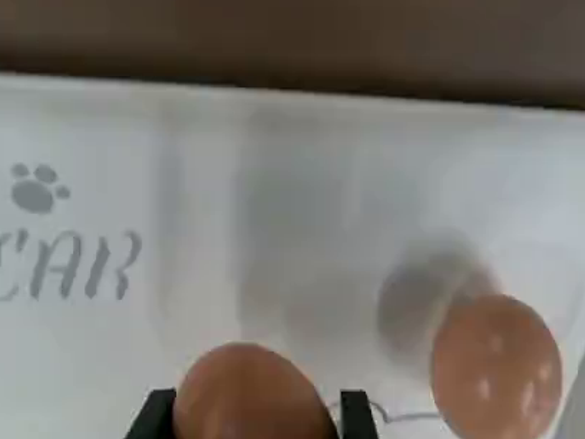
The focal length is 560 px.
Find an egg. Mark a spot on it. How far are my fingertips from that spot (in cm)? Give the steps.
Where the fingertips would meet: pixel (262, 411), depth ≈ 15.6 cm
Egg: pixel (496, 360), depth ≈ 18.0 cm
Ahead = object depth - fingertip depth = 18.0 - 15.6 = 2.4 cm
Right of the fingertips ≈ 7.5 cm
Down from the fingertips ≈ -0.8 cm
Distance = √(ahead² + right² + down²) = √(2.4² + 7.5² + (-0.8)²) = 7.9 cm
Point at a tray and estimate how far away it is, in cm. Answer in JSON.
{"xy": [50, 238], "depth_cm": 16.7}
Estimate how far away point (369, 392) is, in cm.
21.3
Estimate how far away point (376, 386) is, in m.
0.213
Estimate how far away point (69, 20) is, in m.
0.148
